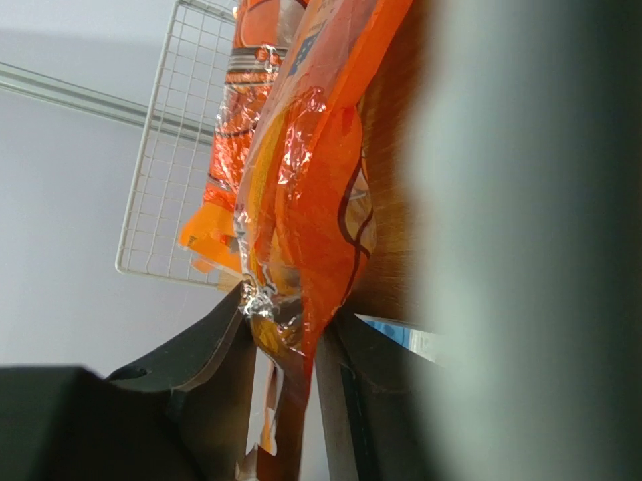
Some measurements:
Operator: Which is the more faraway one, the spot at pixel column 44, row 128 or the spot at pixel column 340, row 339? Format: JSON
Robot: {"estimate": "spot at pixel column 44, row 128"}
Operator: From this vantage point, how far off is the spot at pixel column 15, row 246? Report lengths in mm. Format: JSON
Robot: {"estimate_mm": 652}
Operator: How far apart, point to point, are the spot at pixel column 385, row 461 and the spot at pixel column 328, row 294? Report lengths in mm. Format: JSON
Robot: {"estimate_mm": 44}
